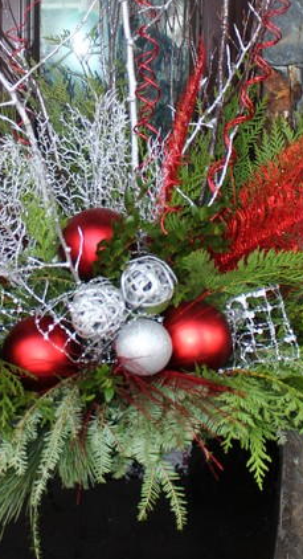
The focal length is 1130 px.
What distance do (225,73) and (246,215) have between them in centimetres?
76

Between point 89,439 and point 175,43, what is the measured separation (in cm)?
115

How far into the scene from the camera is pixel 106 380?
6.23 ft

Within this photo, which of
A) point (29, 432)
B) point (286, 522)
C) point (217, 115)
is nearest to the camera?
point (29, 432)

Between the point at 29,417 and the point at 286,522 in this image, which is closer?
the point at 29,417

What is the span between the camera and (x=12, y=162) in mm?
2047

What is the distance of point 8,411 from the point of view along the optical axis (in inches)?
74.8

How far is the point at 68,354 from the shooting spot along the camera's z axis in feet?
6.38

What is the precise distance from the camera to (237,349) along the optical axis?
205 centimetres

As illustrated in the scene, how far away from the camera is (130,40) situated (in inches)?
82.3

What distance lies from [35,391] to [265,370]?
1.30ft

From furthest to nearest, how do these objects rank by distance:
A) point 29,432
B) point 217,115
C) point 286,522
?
point 286,522
point 217,115
point 29,432

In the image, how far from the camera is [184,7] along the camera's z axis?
270 cm

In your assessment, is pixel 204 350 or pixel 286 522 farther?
pixel 286 522

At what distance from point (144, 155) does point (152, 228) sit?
1.05ft

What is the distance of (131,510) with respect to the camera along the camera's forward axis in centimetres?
198

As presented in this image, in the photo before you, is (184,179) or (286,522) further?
(286,522)

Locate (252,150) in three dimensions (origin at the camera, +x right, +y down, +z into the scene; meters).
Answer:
(0.22, -0.29, 2.50)

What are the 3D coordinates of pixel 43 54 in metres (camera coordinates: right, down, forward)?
(-0.27, -0.56, 2.76)

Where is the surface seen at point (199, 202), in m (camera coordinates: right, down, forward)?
(0.09, -0.15, 2.18)

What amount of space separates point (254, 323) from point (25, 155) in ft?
1.82

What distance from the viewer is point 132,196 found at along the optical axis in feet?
6.68

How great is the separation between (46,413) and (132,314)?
0.75 ft
